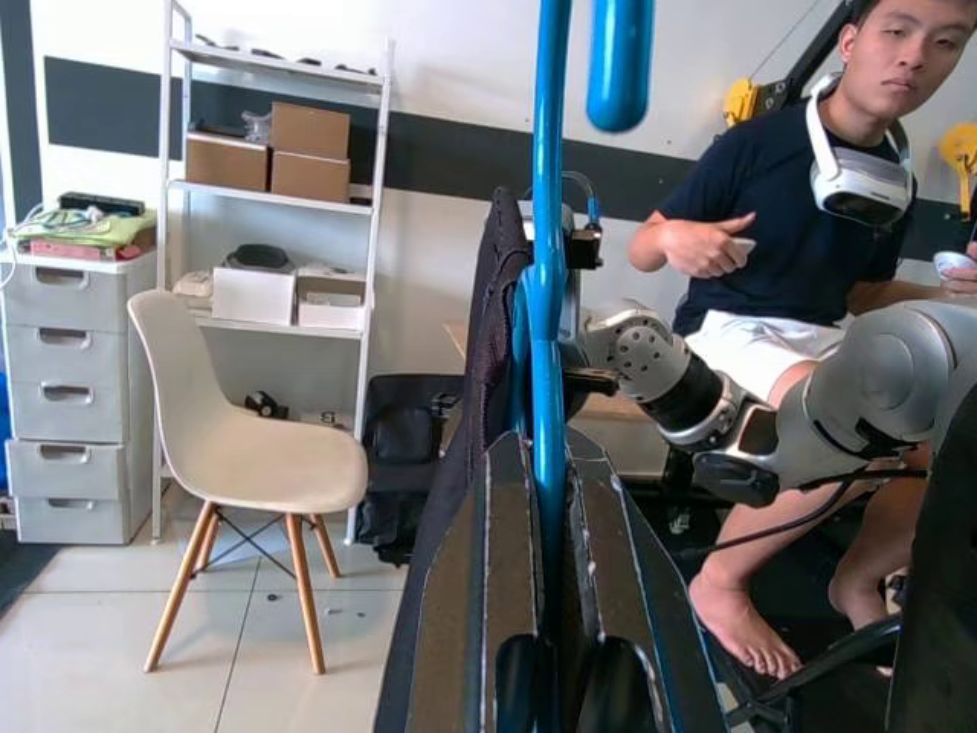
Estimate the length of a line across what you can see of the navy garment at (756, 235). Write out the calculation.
Physical span: about 35.5 cm
Opposite edges: (696, 167), (835, 323)
Apparent span = sqrt((835 - 696)^2 + (323 - 167)^2) = 209 px
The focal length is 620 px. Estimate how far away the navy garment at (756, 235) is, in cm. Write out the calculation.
Distance from the camera = focal length * physical span / apparent span = 620 * 35.5 / 209 = 105.3 cm
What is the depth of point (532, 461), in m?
0.087
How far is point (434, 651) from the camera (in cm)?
6.3
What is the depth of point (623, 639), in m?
0.062
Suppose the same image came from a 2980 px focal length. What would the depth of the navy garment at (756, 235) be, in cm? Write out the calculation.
Distance from the camera = focal length * physical span / apparent span = 2980 * 35.5 / 209 = 506.2 cm
